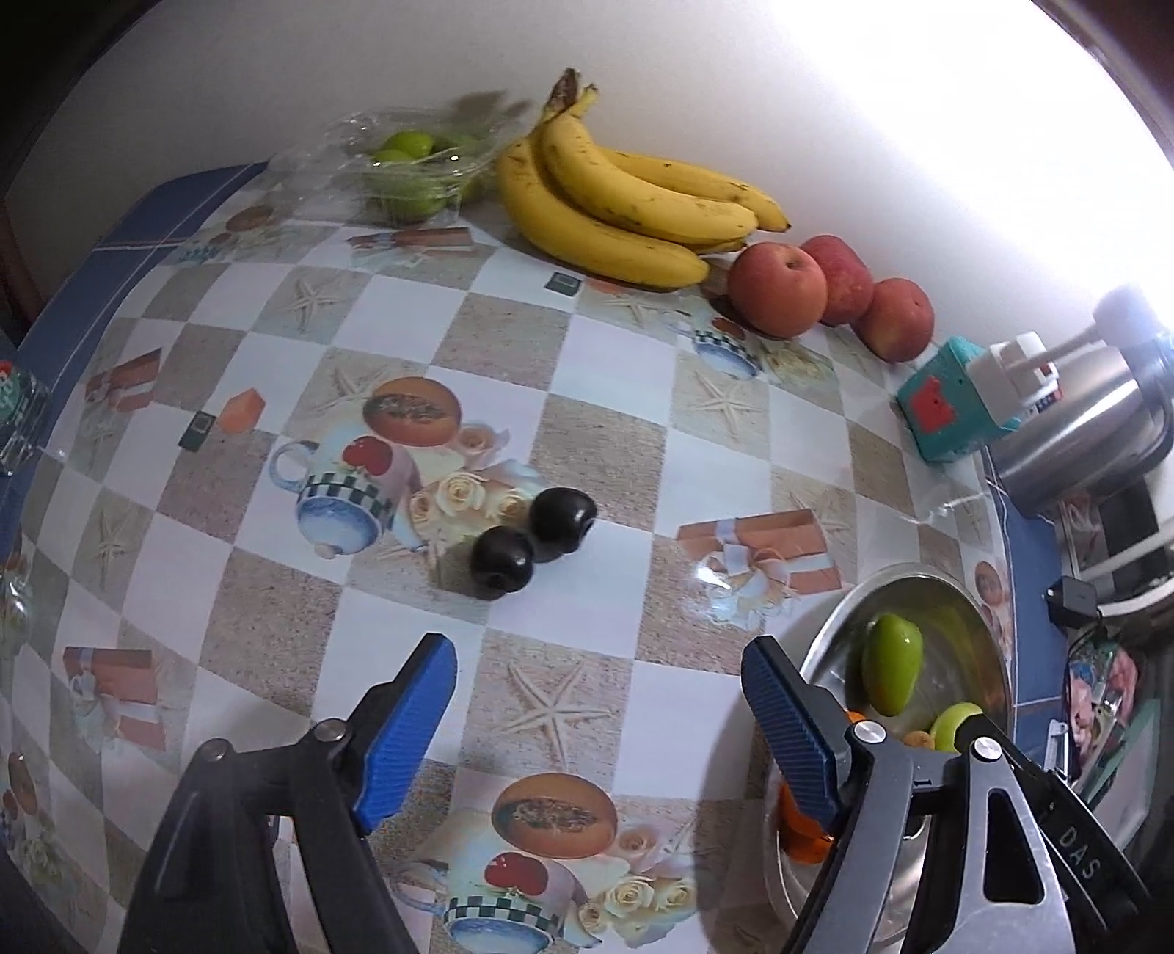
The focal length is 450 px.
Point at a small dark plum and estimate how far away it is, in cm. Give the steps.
Location: (503, 551)
Opposite edges: (501, 526), (501, 592)
Apparent size = 592 − 526 = 66 px
Physical size ≈ 2.6 cm
Depth = focal length × physical size / apparent size = 450 × 2.6 / 66 = 17.7 cm
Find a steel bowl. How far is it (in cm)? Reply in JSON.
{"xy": [963, 667], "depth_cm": 22.2}
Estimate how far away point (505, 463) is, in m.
0.210
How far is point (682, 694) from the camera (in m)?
0.189
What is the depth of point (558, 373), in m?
0.233
